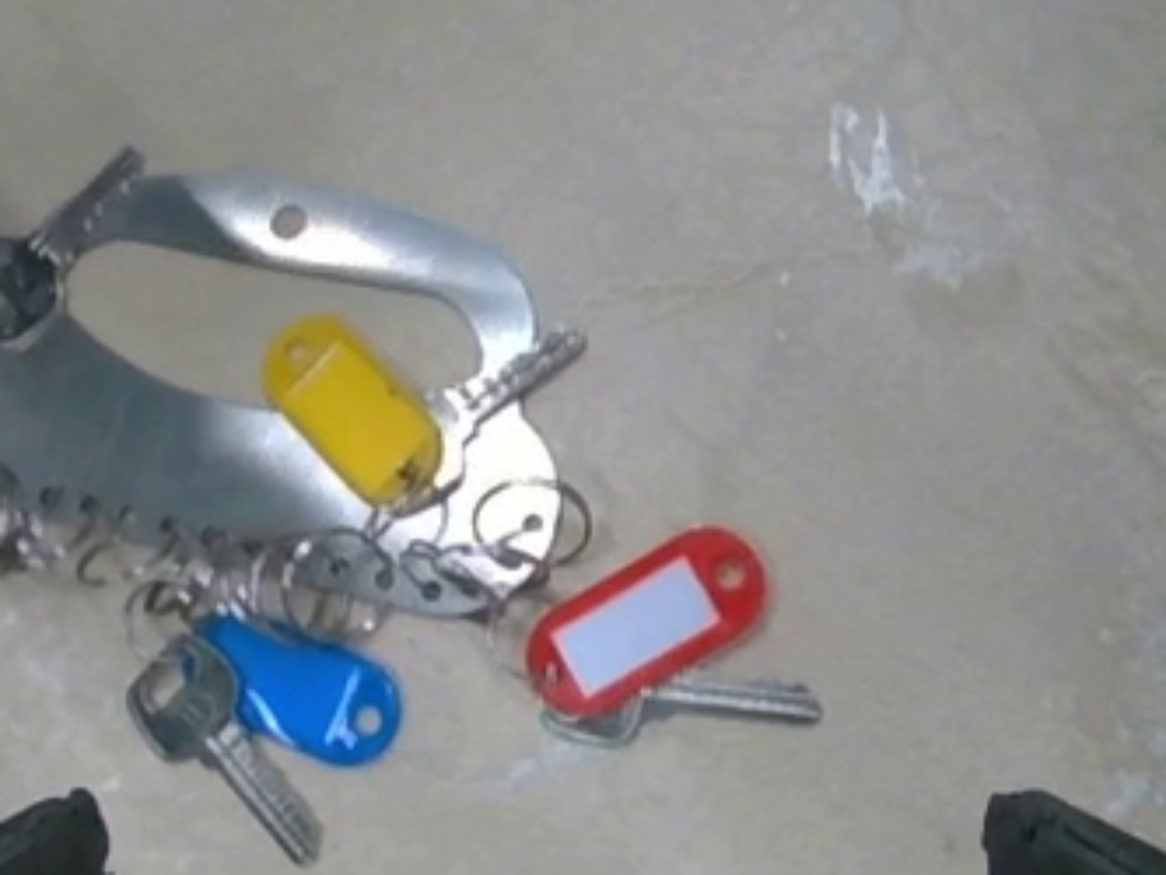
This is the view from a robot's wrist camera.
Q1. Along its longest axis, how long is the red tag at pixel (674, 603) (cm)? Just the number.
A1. 4.9

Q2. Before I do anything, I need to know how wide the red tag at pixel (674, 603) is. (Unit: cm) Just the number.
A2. 2.2

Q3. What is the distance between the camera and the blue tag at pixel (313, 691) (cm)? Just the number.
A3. 30.0

